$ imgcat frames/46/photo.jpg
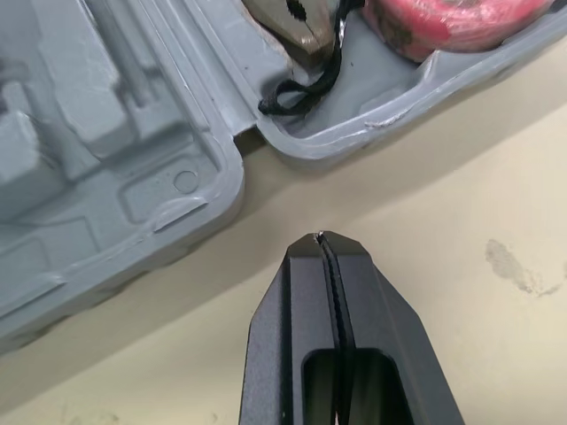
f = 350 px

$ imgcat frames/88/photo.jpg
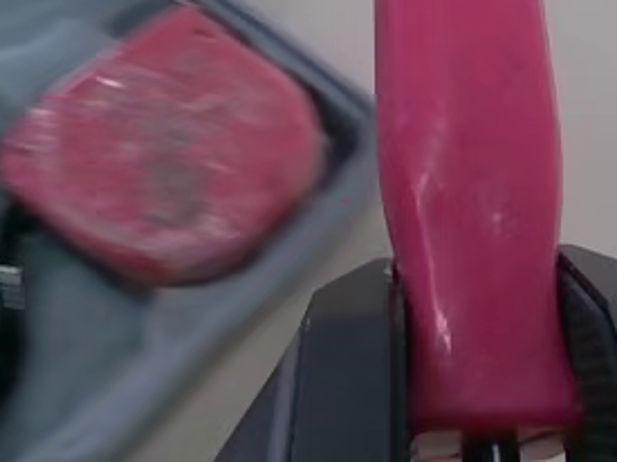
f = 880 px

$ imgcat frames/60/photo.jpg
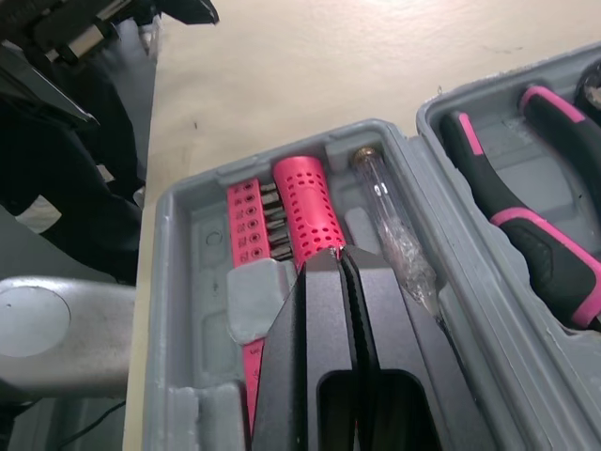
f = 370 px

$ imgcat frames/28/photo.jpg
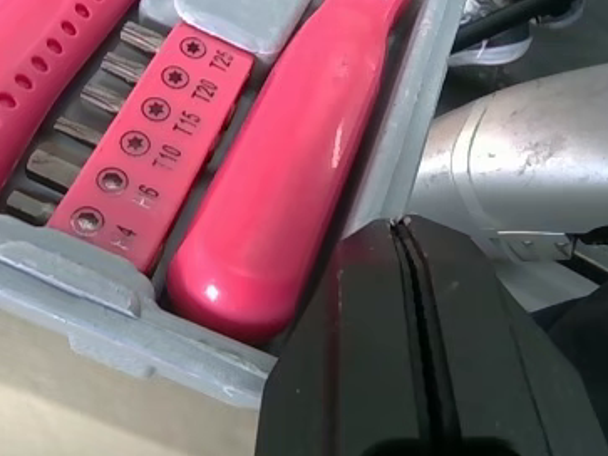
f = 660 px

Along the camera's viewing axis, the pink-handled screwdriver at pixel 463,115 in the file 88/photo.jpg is 9.5 cm out.
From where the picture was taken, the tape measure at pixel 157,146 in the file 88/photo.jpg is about 17.6 cm away.
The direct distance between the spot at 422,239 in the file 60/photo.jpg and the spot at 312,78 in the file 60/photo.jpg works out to 14.5 cm.
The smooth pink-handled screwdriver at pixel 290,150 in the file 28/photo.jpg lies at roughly 10.7 cm from the camera.
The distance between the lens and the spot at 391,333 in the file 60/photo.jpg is 6.4 cm.
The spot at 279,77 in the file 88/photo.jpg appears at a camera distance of 18.4 cm.
